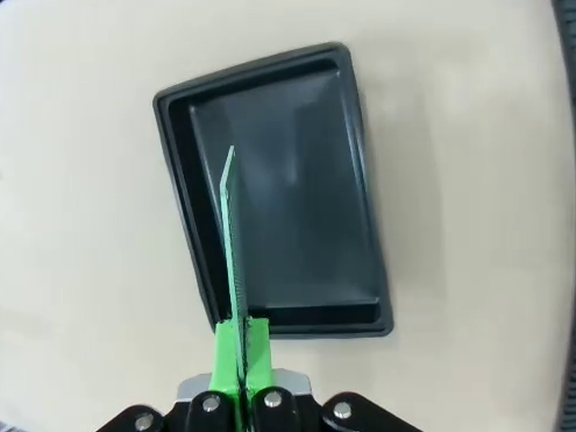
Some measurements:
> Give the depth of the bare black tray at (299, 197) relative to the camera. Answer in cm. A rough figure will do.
Approximately 29 cm.
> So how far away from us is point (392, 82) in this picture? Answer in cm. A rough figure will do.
Somewhere near 25 cm.
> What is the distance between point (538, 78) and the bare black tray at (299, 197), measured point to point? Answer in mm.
My estimate is 180 mm.
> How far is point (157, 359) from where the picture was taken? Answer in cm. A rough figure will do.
That's 38 cm.
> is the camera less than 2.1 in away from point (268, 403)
no
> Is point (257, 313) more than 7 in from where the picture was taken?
yes
